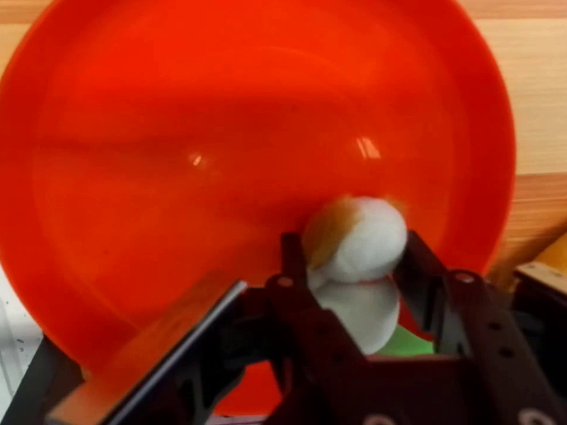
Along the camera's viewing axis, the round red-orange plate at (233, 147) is 0.158 m out.
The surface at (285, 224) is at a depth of 0.173 m.
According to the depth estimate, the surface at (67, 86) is 0.142 m from the camera.
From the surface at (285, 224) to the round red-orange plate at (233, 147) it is 0.037 m.
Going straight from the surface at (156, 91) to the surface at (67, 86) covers 0.028 m.
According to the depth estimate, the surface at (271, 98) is 0.153 m from the camera.
